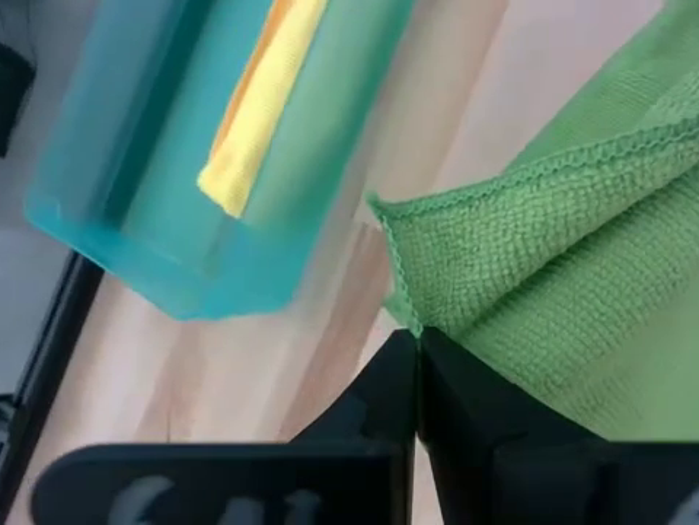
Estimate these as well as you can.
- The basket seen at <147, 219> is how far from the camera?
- The basket seen at <147, 219> sits 33.7 centimeters from the camera.
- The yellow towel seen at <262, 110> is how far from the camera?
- The yellow towel seen at <262, 110> sits 24.4 centimeters from the camera.
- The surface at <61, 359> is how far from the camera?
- The surface at <61, 359> sits 36.3 centimeters from the camera.
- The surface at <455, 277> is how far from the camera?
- The surface at <455, 277> sits 12.4 centimeters from the camera.
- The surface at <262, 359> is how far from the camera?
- The surface at <262, 359> sits 27.5 centimeters from the camera.
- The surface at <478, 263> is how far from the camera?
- The surface at <478, 263> sits 12.5 centimeters from the camera.
